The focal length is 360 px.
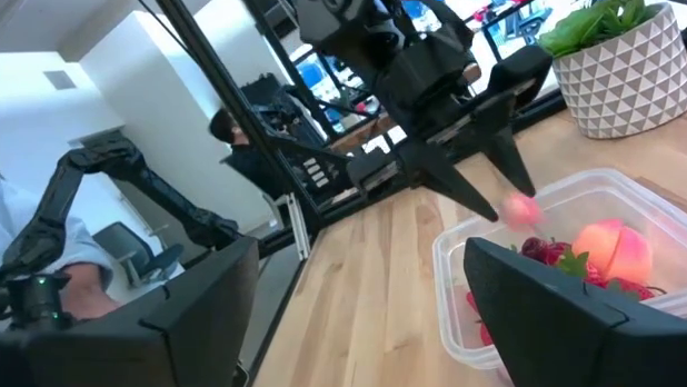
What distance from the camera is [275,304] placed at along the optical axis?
24.33 inches

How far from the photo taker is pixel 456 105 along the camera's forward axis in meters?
0.281

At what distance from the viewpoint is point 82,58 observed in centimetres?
372.1

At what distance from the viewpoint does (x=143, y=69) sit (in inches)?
145.02

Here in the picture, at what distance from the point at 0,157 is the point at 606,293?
423.2 cm

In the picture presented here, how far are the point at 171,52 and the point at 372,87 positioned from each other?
407.0 cm

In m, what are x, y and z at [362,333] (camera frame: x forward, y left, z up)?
(0.422, -0.022, -0.163)

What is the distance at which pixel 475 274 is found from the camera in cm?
10.3

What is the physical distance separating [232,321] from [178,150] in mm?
4263

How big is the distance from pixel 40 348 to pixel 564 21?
625 millimetres

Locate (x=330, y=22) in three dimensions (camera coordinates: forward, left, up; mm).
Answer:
(282, 10, 134)

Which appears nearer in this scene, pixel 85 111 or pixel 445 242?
pixel 445 242

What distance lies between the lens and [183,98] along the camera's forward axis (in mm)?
3719

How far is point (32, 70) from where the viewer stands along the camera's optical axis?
344.7 cm

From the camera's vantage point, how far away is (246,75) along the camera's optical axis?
4211mm

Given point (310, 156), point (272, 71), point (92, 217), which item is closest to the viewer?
point (310, 156)

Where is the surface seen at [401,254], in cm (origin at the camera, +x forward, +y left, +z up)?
(53.0, -8.5, -8.8)

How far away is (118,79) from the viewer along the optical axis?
147.59 inches

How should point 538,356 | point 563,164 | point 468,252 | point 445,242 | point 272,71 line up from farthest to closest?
point 272,71, point 563,164, point 445,242, point 468,252, point 538,356

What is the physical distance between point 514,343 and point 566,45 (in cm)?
52.2

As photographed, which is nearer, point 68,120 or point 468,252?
point 468,252

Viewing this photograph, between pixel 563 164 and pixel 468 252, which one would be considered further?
pixel 563 164

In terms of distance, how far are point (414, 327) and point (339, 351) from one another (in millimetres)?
94
